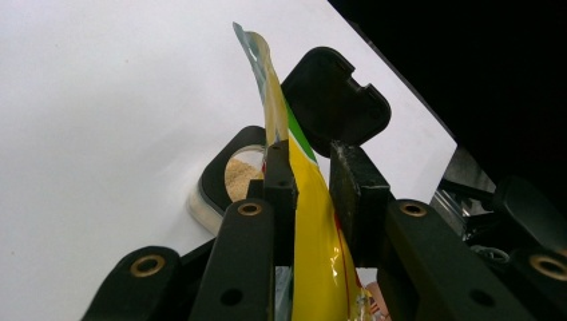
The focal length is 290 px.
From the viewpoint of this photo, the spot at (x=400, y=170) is 15.8 inches away.
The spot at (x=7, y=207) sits 8.4 inches from the camera.
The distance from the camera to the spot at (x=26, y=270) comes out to 8.2 inches.
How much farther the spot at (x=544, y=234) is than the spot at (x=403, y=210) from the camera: 11.6 inches.
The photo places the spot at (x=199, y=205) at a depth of 9.8 inches.
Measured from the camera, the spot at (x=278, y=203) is 3.2 inches away.
